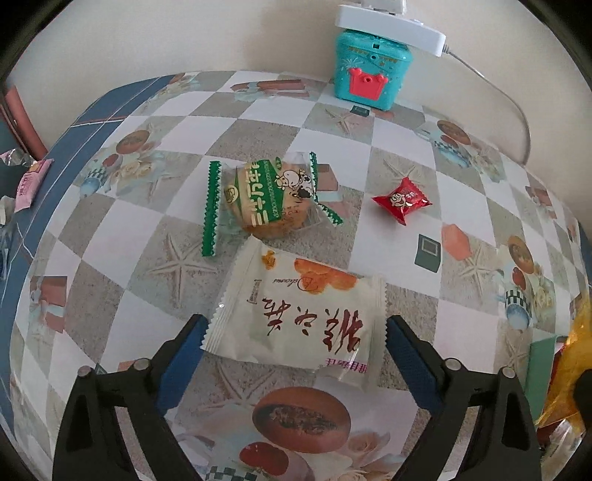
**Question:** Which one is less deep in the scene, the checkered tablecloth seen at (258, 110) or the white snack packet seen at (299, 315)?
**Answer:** Looks like the white snack packet.

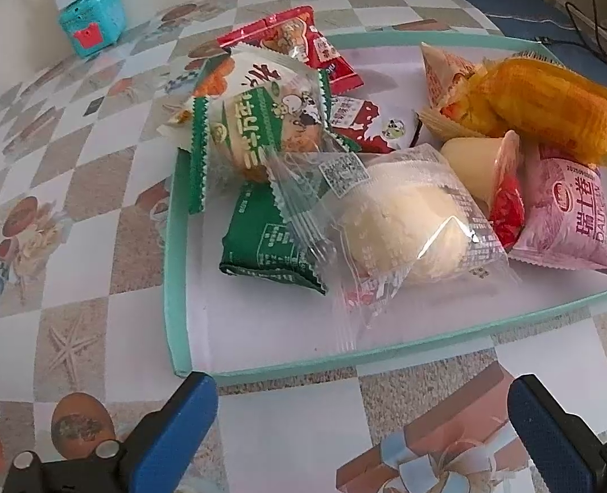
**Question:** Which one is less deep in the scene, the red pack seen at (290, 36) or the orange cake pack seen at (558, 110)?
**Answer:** Looks like the orange cake pack.

